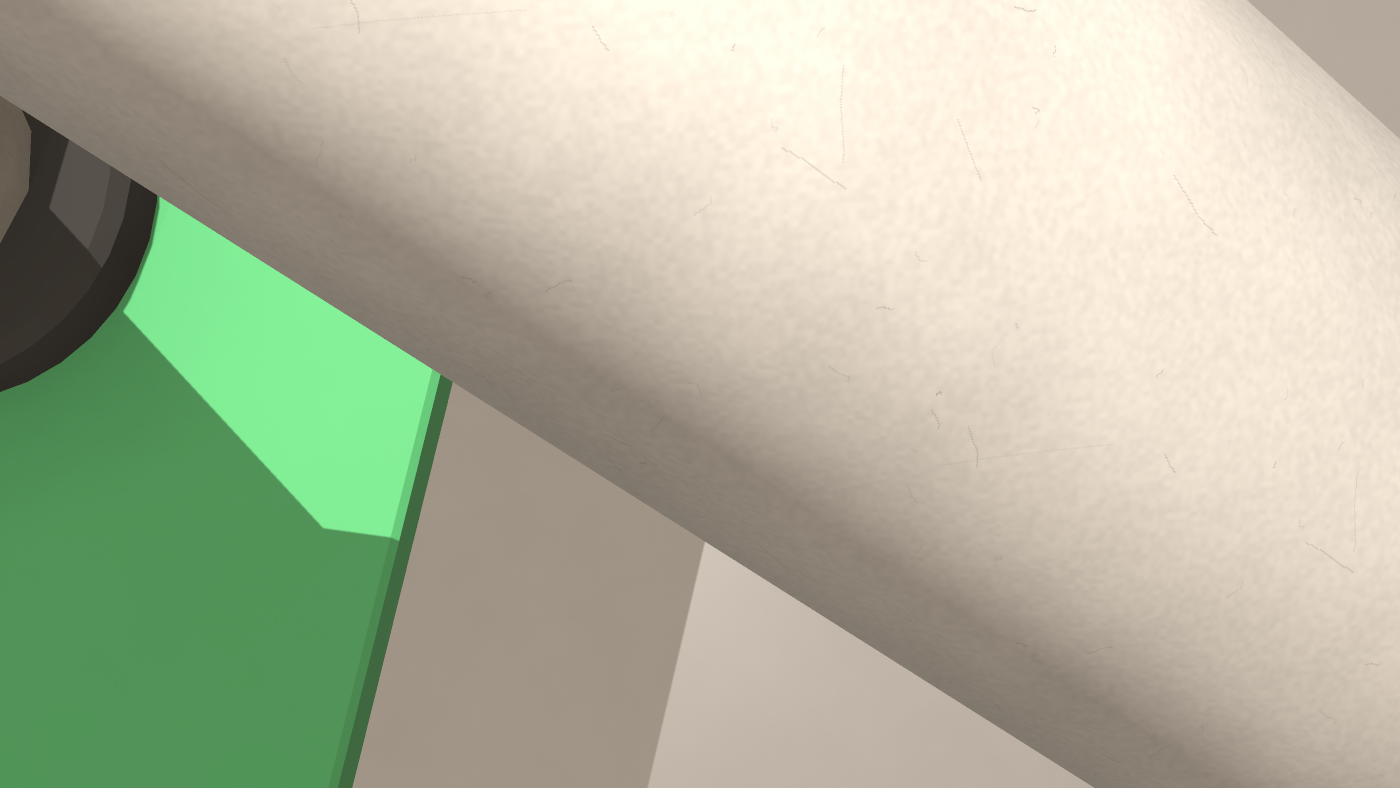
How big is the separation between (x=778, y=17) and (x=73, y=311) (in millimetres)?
437

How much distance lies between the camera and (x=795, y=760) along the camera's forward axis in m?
1.453

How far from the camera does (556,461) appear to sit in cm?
147.5

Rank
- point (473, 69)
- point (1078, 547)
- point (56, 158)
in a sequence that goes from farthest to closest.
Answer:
point (56, 158) → point (1078, 547) → point (473, 69)

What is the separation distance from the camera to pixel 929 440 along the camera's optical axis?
17.6 cm

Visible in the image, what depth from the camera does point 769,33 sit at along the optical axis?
0.159 metres

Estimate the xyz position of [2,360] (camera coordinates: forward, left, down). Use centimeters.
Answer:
(56.5, 16.2, -0.8)

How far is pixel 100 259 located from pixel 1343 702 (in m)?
0.420

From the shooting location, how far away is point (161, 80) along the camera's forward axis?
155 millimetres

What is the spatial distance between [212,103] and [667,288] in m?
0.033

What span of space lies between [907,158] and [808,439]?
2.3 cm

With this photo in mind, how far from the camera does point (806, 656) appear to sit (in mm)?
1461

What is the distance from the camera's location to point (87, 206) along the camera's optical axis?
0.566 m

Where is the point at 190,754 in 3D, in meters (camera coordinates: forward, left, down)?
(0.585, 0.123, 0.087)

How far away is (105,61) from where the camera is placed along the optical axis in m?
0.155

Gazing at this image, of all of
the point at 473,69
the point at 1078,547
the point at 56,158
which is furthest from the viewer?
the point at 56,158

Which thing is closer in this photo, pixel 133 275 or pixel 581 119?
pixel 581 119

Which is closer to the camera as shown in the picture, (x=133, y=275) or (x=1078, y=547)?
(x=1078, y=547)

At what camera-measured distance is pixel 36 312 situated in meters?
0.562

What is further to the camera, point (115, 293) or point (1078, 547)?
point (115, 293)

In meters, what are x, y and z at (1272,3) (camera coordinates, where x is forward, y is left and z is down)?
(1.509, -0.356, -0.243)

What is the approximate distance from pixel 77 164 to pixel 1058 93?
1.420 feet

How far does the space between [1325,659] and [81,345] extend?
447 millimetres
